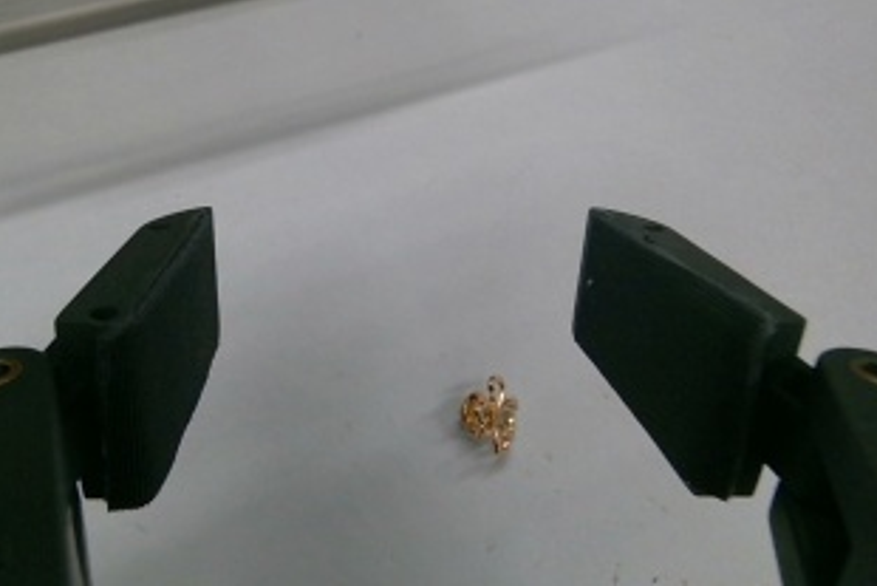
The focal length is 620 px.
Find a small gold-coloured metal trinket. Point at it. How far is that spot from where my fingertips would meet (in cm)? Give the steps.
Where the fingertips would meet: pixel (414, 257), depth ≈ 11.2 cm
Small gold-coloured metal trinket: pixel (485, 409), depth ≈ 15.3 cm
Forward = object depth - fingertip depth = 15.3 - 11.2 = 4.1 cm
Right of the fingertips ≈ 2.1 cm
Down from the fingertips ≈ 3.8 cm
Distance = √(forward² + right² + down²) = √(4.1² + 2.1² + 3.8²) = 6.0 cm
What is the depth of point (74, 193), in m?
0.184
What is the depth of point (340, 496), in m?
0.146
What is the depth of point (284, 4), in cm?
22.9
